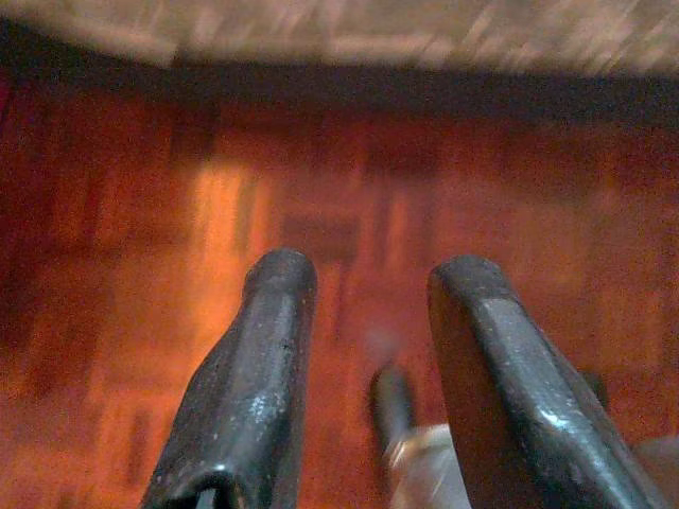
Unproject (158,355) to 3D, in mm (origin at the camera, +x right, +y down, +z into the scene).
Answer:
(-299, 171, 698)

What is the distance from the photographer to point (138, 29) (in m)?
0.464

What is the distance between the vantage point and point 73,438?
26.80 inches

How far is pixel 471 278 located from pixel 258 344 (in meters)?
0.046

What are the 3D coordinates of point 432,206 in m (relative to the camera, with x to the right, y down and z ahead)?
(0.156, -0.078, 0.724)

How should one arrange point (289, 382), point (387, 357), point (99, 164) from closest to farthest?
point (289, 382)
point (387, 357)
point (99, 164)

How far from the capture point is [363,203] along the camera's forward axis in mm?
725

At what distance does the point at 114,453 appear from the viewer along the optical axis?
672 millimetres

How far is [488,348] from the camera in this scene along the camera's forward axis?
6.8cm

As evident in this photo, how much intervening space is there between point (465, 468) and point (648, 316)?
769 mm

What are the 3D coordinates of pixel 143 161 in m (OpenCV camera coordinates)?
(-0.368, -0.169, 0.793)

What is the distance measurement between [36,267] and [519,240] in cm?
87.5

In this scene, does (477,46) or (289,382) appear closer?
(289,382)

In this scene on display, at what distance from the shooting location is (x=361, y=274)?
699 millimetres

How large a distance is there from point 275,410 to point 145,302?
74.2 cm

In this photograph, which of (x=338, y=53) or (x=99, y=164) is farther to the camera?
(x=99, y=164)

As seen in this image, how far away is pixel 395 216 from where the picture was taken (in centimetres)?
71.8

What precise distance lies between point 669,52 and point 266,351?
589 mm

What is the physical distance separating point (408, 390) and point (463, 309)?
23.71 inches

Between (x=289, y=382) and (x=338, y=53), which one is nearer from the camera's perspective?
(x=289, y=382)

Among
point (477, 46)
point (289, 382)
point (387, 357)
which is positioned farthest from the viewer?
point (387, 357)

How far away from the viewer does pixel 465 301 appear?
80mm

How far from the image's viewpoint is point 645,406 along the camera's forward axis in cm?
64.7
